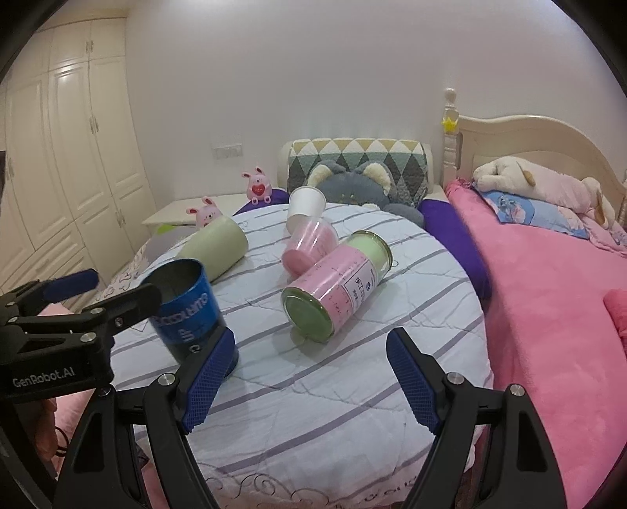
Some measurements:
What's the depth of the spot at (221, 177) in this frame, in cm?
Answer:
Looks like 144.2 cm.
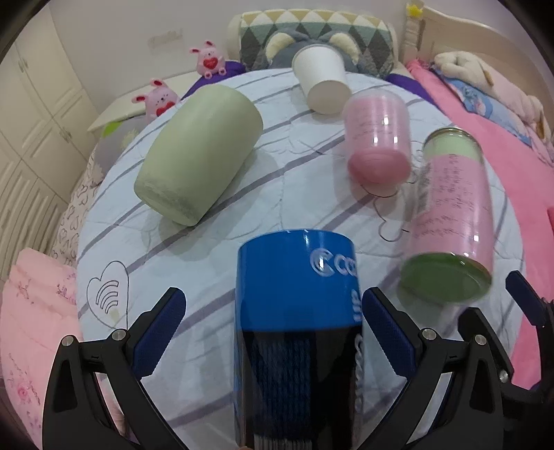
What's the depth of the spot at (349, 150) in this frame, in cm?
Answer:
Looks like 14.7 cm.
